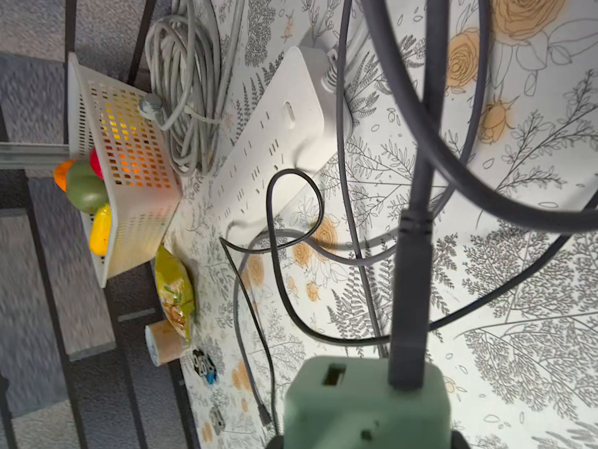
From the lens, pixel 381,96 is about 24.4 centimeters away.
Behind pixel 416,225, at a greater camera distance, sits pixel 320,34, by 21.3 centimeters.
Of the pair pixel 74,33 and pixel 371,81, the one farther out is pixel 74,33.
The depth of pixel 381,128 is 24.7 centimeters.
